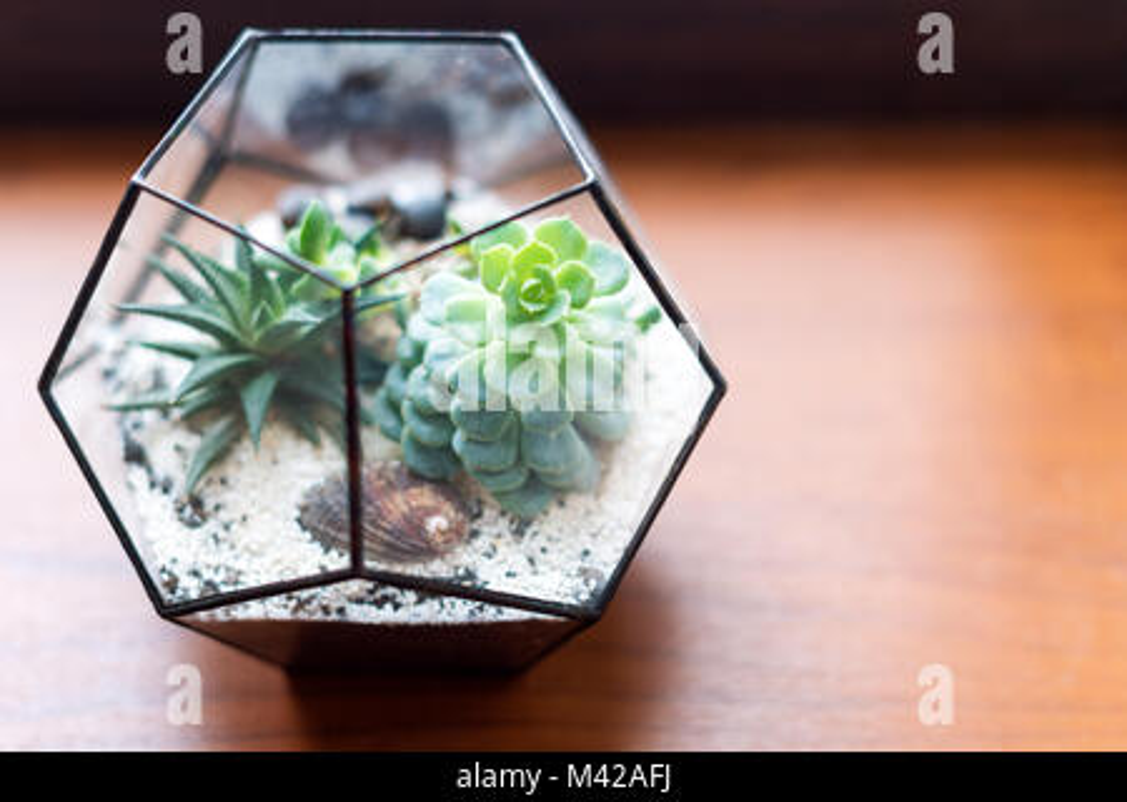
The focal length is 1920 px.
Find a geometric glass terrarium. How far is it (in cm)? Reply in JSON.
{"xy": [376, 362], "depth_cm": 47.4}
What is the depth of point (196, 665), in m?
0.505
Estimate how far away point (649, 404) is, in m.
0.477
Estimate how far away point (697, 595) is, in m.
0.523
